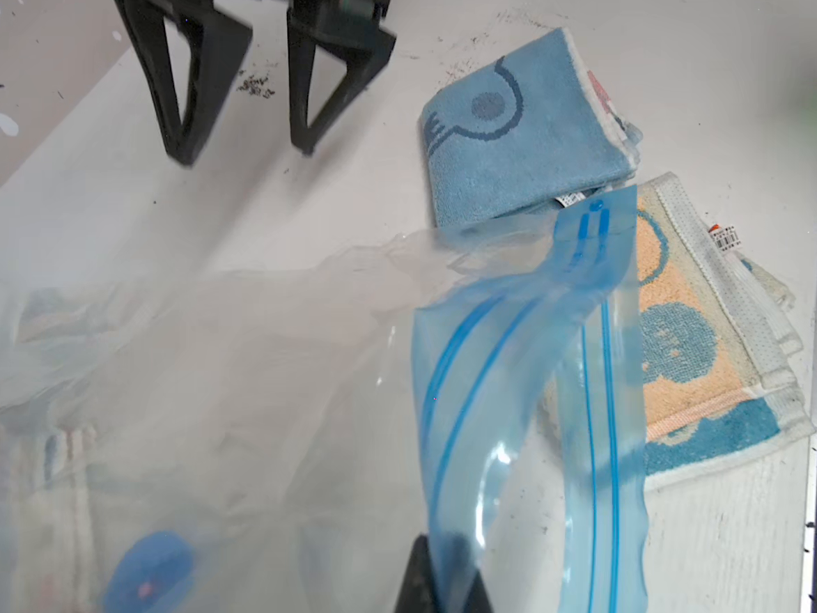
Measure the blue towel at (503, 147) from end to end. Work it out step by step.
Actual size ≈ 14.2 cm
Edge pixels: (431, 183), (606, 96)
Apparent size = √((606 − 431)² + (183 − 96)²) = 195 px
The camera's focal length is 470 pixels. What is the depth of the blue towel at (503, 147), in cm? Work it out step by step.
Distance from the camera = focal length × actual size ÷ apparent size = 470 × 14.2 ÷ 195 = 34.2 cm
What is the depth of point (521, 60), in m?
0.359
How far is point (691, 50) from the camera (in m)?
0.381
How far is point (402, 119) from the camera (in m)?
0.410
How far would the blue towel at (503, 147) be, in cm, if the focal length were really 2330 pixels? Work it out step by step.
Distance from the camera = focal length × actual size ÷ apparent size = 2330 × 14.2 ÷ 195 = 169.7 cm
